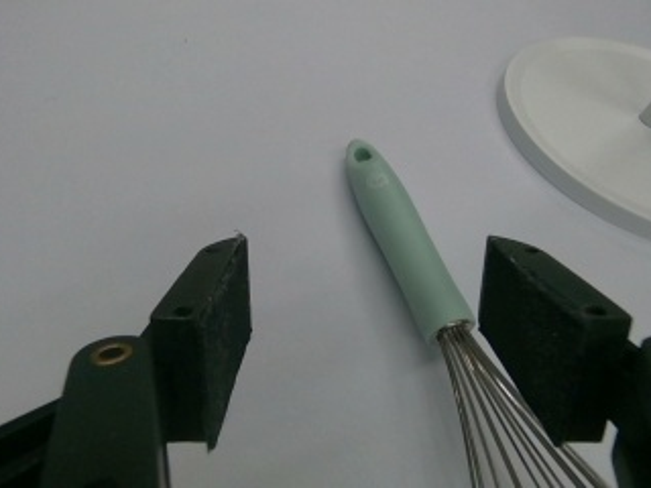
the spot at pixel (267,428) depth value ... 16.5 cm.
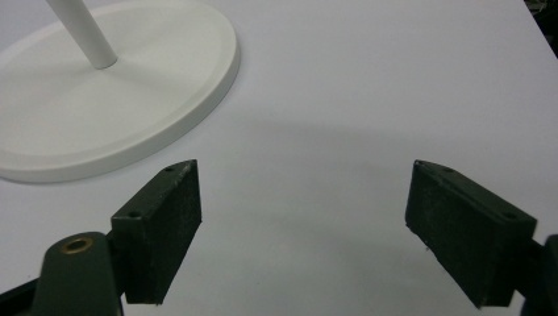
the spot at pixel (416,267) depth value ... 11.7 cm.
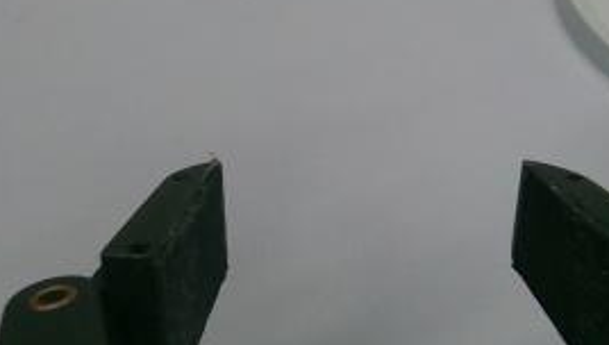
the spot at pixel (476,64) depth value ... 24.0 cm.
